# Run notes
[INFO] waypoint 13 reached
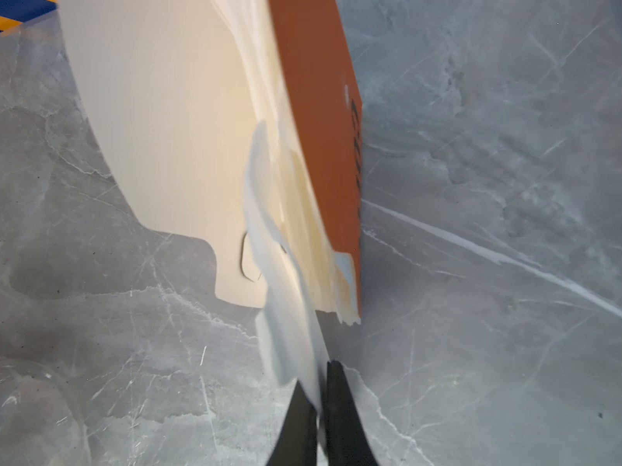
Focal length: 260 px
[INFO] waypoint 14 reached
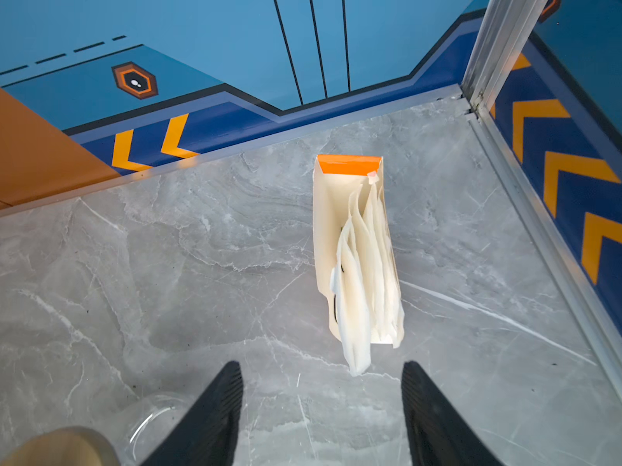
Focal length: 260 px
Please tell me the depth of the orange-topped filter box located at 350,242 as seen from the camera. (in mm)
199mm
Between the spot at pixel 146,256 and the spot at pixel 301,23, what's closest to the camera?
The spot at pixel 301,23
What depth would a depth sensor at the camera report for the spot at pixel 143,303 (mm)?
340mm
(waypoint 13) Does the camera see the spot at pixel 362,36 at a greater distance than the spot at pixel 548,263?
Yep
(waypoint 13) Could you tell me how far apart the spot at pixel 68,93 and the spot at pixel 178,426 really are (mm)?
269mm
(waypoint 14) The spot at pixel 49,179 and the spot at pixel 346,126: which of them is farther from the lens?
The spot at pixel 49,179
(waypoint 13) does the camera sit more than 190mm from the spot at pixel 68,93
Yep
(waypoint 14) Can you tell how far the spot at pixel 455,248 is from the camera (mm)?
288mm
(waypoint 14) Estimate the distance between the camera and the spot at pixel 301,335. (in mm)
289mm
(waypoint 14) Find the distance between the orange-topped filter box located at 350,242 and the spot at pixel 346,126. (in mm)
238mm
